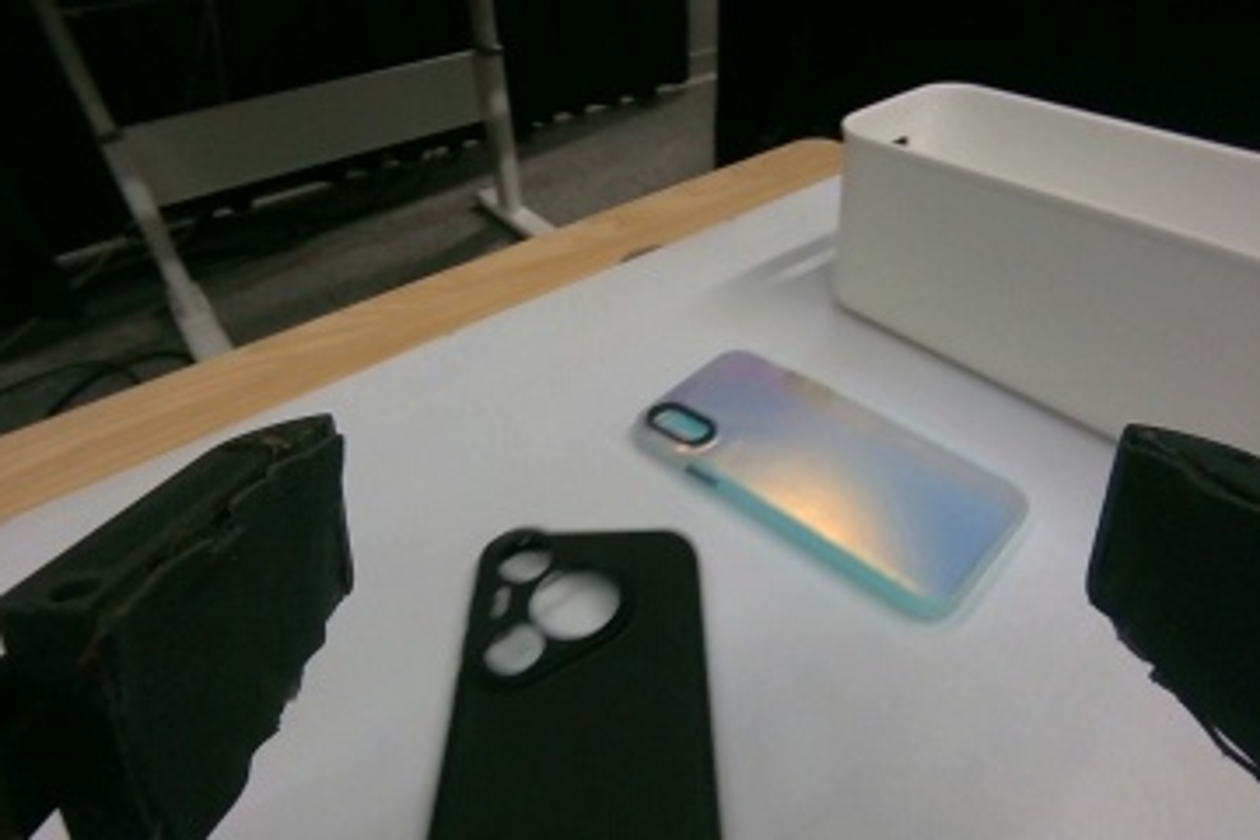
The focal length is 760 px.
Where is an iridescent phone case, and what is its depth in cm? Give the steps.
Position in the image: (834, 477)
Edge pixels: (690, 379), (986, 566)
Span in the image = √((986 − 690)² + (566 − 379)²) = 350 px
Actual span ≈ 14.2 cm
Depth = focal length × actual span / span in the image = 760 × 14.2 / 350 = 30.8 cm
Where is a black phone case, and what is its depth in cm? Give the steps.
Position in the image: (582, 701)
Edge pixels: (456, 684), (705, 684)
Span in the image = 705 − 456 = 249 px
Actual span ≈ 7.4 cm
Depth = focal length × actual span / span in the image = 760 × 7.4 / 249 = 22.6 cm
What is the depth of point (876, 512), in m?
0.286
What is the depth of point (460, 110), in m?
1.696
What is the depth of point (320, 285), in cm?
168.2
